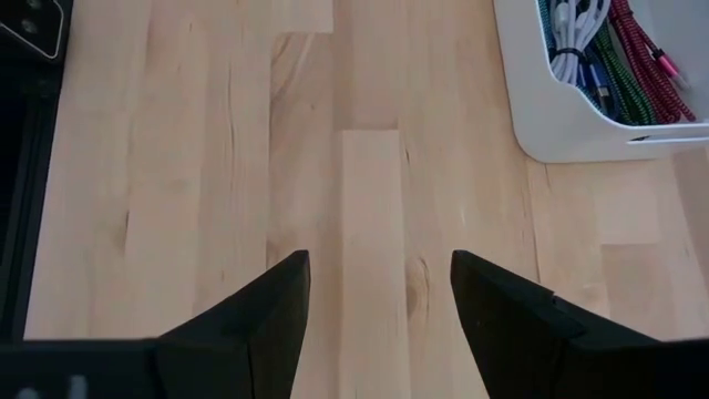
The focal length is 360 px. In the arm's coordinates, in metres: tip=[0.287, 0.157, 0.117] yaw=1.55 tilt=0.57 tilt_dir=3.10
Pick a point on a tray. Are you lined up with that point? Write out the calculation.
Tray: at (554, 126)
Spot straight below the gripper: (365, 273)
Offset right in the picture ~ 0.114 m
Offset up in the picture ~ 0.087 m
Picture right, in the arm's axes = (cos(yaw), sin(yaw)) = (cos(1.55), sin(1.55)) = (0.021, 1.000)
Picture up, in the arm's axes = (-sin(yaw), cos(yaw)) = (-1.000, 0.021)
Move = offset right * picture right + offset up * picture up = 0.114 * (0.021, 1.000) + 0.087 * (-1.000, 0.021) = (-0.085, 0.116) m
New position = tip + move = (0.287, 0.157) + (-0.085, 0.116) = (0.202, 0.273) m
Distance to move = sqrt((-0.085)**2 + 0.116**2) = 0.144 m
Lined up (within 0.02 m)? 0.144 >= 0.02, so no
